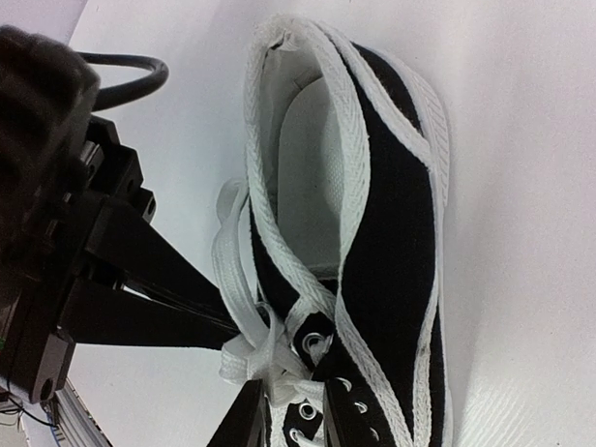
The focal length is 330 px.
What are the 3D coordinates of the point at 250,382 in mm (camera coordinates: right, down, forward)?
(-14, 46, 87)

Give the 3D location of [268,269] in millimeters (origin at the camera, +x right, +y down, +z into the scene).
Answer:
(-10, 15, 111)

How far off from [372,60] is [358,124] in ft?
0.099

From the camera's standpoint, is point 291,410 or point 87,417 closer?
point 291,410

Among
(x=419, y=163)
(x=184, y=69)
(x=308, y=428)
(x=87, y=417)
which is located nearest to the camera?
(x=419, y=163)

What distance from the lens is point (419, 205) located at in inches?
3.70

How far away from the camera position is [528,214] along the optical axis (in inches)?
4.76

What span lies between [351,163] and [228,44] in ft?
0.608

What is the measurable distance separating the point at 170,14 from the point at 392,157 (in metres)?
0.289

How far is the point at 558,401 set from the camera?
0.106 metres

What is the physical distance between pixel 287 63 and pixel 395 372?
4.19 inches

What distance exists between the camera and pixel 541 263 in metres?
0.117

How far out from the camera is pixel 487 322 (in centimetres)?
12.8

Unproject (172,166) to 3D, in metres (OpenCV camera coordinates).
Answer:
(-0.094, -0.043, 0.237)

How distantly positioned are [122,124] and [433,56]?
10.90 inches

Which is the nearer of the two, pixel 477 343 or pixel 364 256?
pixel 364 256

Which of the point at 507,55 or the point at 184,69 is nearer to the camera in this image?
the point at 507,55

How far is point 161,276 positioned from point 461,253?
0.122 m

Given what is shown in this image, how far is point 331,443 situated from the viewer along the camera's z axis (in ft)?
0.234

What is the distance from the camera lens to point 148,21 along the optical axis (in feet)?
0.919

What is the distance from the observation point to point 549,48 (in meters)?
0.113

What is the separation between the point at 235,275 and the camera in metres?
0.109

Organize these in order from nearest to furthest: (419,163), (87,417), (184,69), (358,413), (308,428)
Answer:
1. (358,413)
2. (419,163)
3. (308,428)
4. (184,69)
5. (87,417)
